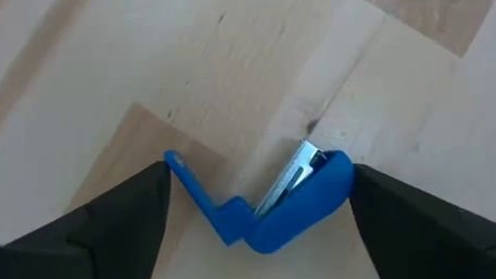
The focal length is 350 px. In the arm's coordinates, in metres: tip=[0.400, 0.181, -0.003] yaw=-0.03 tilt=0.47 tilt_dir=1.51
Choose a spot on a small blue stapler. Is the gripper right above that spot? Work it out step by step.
Small blue stapler: pixel (262, 207)
Where the gripper would land: (259, 175)
Offset right in the image ≈ 0.000 m
Offset up in the image ≈ -0.010 m
Image right, in the arm's axes = (cos(yaw), sin(yaw)) = (cos(-0.03), sin(-0.03)) = (1.000, -0.030)
Image up, in the arm's axes = (-sin(yaw), cos(yaw)) = (0.030, 1.000)
Move = offset right × image right + offset up × image up = 0.000 × (1.000, -0.030) + (-0.010) × (0.030, 1.000) = (0.000, -0.010) m
Goal = tip + move = (0.400, 0.181) + (0.000, -0.010) = (0.400, 0.171) m
Distance to move = √(0.000² + (-0.010)²) = 0.010 m
Lined up (within 0.02 m)? 0.010 < 0.02, so yes
